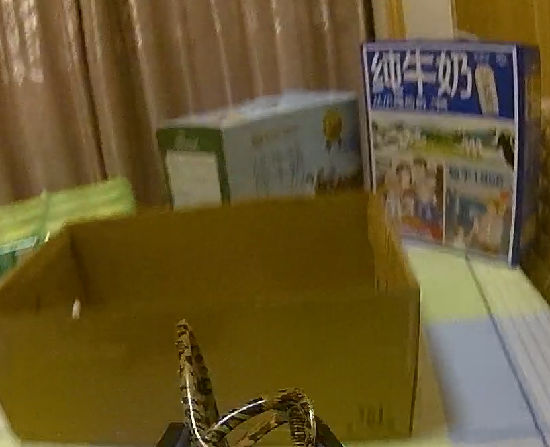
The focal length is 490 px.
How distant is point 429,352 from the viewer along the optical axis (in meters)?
0.451

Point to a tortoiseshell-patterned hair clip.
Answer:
(250, 440)

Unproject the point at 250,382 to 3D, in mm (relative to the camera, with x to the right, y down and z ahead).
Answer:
(-17, 107, 329)

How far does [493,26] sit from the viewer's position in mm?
656

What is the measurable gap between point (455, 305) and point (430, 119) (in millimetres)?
242

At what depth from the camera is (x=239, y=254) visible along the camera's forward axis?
1.727 ft

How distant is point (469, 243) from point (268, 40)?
1.035 meters

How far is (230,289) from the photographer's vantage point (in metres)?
0.541

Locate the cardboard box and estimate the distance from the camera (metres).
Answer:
[105, 371], 0.331 metres

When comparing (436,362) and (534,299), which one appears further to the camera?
(534,299)

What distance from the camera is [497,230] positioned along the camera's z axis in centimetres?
59.7

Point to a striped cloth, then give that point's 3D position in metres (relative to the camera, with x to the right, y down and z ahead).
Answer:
(519, 359), at (0.232, 0.119, 0.421)

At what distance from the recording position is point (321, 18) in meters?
1.482

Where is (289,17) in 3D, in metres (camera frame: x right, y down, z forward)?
(0.047, -0.622, 1.425)

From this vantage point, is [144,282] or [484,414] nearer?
[484,414]

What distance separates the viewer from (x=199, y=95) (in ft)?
5.132

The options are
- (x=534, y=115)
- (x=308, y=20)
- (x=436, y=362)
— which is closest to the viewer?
(x=436, y=362)

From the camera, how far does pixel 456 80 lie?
57.6 cm

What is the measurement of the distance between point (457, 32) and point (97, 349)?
25.06 inches

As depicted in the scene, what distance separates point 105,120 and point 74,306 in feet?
3.641
